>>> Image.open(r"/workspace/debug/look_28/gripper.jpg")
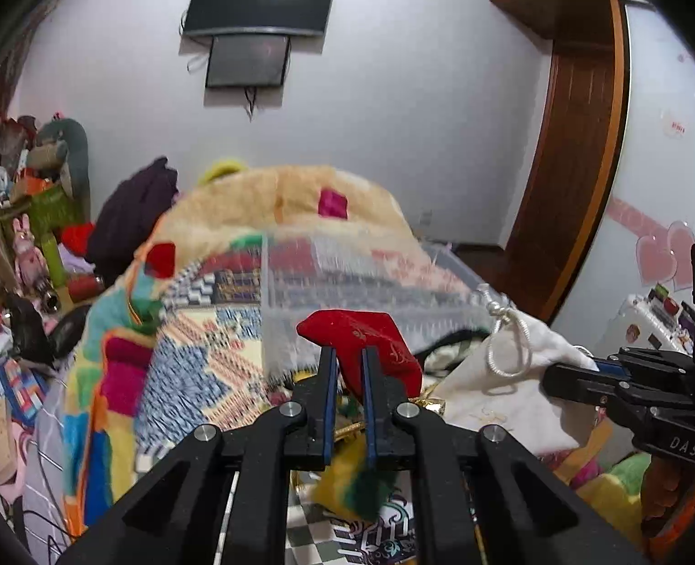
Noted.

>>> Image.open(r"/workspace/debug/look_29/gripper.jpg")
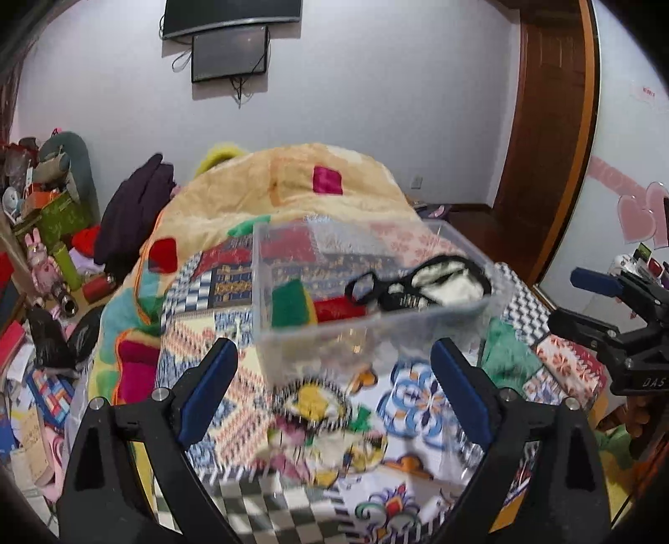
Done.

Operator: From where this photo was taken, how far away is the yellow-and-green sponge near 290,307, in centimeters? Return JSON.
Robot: {"estimate_cm": 22.0}
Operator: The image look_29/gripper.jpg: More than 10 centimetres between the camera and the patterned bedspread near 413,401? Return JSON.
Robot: {"estimate": true}
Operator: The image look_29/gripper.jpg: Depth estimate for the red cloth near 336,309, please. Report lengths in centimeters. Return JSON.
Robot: {"estimate_cm": 24.2}
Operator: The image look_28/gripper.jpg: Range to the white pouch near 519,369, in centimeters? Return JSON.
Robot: {"estimate_cm": 12.9}
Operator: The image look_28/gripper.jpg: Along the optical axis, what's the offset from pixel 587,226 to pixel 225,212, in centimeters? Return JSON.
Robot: {"estimate_cm": -24.4}
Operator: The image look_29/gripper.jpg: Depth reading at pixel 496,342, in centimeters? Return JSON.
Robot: {"estimate_cm": 20.1}
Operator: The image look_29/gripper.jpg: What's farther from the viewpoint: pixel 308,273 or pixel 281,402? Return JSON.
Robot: {"estimate": "pixel 308,273"}
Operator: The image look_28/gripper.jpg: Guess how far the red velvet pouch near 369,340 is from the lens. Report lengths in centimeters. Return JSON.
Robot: {"estimate_cm": 12.1}
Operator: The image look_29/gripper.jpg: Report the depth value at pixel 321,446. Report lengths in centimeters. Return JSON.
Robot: {"estimate_cm": 14.3}
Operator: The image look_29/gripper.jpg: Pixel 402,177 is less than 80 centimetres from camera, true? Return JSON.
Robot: {"estimate": false}
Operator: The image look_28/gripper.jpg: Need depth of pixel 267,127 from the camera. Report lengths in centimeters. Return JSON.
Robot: {"estimate_cm": 127.0}
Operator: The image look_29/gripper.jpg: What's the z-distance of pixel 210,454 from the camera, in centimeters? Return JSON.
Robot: {"estimate_cm": 14.0}
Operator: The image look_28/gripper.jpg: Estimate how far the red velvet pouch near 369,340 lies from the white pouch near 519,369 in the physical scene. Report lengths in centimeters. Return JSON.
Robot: {"estimate_cm": 8.9}
